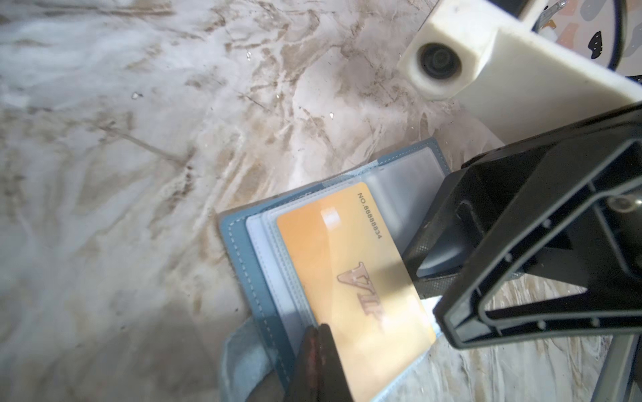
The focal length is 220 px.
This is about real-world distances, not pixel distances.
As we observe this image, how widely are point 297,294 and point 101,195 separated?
0.085 m

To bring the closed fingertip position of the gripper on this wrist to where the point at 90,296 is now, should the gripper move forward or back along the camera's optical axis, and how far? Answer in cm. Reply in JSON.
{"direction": "back", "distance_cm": 1.8}

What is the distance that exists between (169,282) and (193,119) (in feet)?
0.231

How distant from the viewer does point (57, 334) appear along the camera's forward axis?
0.234 feet

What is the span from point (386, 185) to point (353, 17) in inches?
5.73

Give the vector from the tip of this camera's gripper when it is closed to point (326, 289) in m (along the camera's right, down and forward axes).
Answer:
(0.004, -0.016, 0.007)

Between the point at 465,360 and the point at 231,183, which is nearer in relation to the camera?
the point at 231,183

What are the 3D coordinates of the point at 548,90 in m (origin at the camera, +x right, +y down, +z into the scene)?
(0.095, -0.045, 0.092)

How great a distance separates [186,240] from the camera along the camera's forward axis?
3.69 inches

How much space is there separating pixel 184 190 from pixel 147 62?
61mm

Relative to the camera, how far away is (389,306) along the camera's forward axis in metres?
0.110

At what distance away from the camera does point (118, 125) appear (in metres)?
0.094

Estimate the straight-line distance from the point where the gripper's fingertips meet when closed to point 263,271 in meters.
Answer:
0.034

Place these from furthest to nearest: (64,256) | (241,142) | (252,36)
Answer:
(252,36) → (241,142) → (64,256)

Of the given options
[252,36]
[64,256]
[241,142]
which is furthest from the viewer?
[252,36]

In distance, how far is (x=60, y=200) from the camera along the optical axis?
0.080 meters

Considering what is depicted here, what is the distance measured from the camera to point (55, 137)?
8.4 centimetres

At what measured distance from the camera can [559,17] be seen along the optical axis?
0.477 meters

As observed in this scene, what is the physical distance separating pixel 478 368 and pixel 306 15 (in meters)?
0.254

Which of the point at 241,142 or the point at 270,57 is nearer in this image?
the point at 241,142

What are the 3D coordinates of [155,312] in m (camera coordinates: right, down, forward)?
(-0.059, 0.036, 0.083)

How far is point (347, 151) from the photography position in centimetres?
14.6

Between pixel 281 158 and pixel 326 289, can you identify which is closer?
pixel 326 289

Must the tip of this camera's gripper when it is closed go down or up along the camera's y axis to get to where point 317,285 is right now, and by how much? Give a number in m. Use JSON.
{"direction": "up", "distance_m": 0.018}

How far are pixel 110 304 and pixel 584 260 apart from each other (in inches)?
7.36

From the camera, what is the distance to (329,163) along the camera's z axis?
13.7cm

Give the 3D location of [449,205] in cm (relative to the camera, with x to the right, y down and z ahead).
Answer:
(7.5, -0.2, 12.7)
